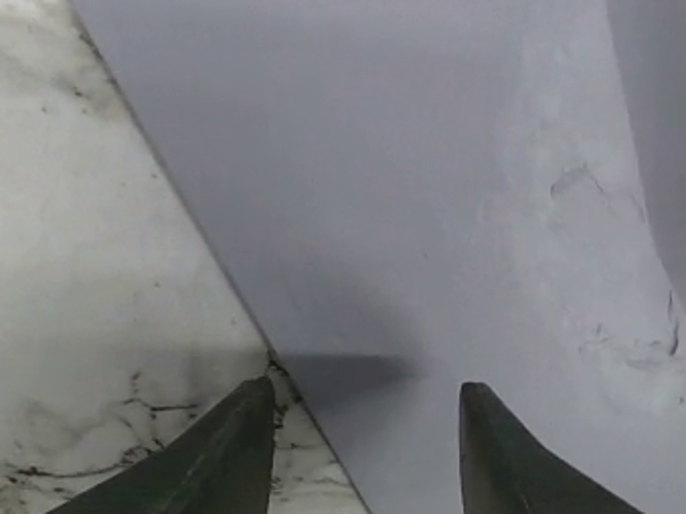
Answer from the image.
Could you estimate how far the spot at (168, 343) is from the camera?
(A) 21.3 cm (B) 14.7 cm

(B) 14.7 cm

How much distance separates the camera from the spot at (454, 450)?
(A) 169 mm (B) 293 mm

(A) 169 mm

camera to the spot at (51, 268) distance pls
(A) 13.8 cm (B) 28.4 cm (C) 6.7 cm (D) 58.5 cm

(A) 13.8 cm

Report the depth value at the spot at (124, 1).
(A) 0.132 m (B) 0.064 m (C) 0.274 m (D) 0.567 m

(A) 0.132 m

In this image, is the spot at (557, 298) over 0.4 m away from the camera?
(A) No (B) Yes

(A) No

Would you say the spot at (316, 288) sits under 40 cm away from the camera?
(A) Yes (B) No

(A) Yes

